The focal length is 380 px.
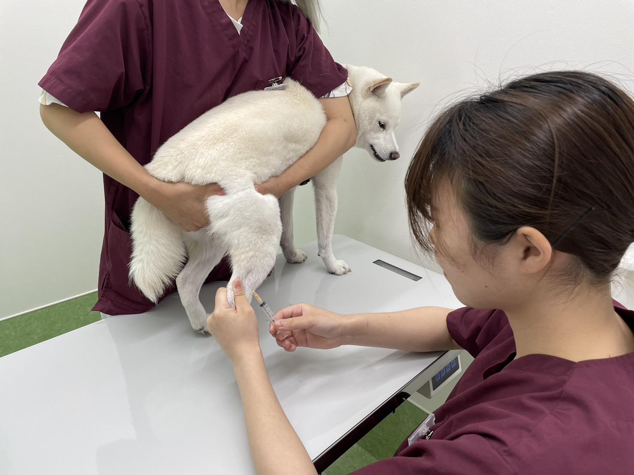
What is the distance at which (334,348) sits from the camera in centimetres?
69

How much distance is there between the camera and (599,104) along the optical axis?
0.32 metres

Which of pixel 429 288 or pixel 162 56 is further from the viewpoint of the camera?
pixel 429 288

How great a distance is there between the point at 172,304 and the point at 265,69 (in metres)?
0.56

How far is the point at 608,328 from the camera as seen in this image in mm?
363

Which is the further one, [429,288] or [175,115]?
[429,288]

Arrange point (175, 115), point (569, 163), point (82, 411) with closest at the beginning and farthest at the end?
point (569, 163) < point (82, 411) < point (175, 115)

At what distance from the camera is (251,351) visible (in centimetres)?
55

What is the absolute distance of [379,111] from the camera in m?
0.97

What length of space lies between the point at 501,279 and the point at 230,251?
1.50ft

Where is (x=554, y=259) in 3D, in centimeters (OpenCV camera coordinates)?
(22, 2, 35)

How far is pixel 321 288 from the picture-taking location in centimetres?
94

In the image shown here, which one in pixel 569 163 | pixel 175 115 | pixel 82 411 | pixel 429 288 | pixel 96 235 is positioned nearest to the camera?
pixel 569 163

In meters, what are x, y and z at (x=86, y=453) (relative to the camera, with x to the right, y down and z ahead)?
(-0.31, 0.29, 0.50)

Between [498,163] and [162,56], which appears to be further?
[162,56]

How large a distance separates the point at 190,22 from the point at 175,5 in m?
0.03

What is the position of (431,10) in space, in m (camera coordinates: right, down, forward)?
(0.28, -0.57, 0.93)

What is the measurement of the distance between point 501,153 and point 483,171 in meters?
0.02

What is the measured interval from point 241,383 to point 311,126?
0.52m

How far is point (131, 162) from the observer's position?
2.03 feet

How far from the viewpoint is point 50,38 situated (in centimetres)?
130

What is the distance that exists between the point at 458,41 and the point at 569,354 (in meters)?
0.81

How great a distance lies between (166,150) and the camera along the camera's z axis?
0.66 m
